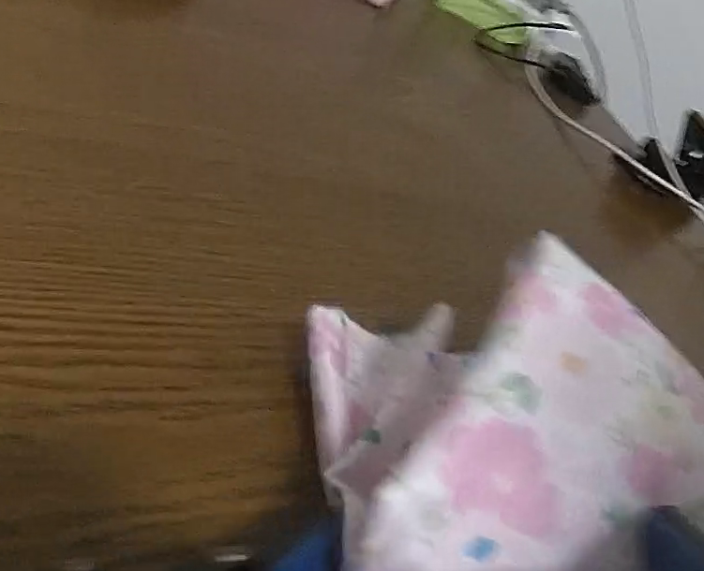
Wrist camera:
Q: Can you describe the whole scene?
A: A folded piece of white material with a pink floral pattern is near the bottom right, over a brown wood-grain surface. Cables and some black items lie toward the top right, next to a pale area, and there is something light green at the top edge. Parts of the photo are blurred.
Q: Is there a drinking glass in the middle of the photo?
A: No, there is no drinking glass there.
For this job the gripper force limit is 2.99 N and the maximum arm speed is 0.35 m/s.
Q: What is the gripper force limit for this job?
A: The gripper force limit is 2.99 N.
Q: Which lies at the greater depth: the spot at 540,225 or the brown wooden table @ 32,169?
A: the spot at 540,225
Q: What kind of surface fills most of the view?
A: A brown wood-grain surface
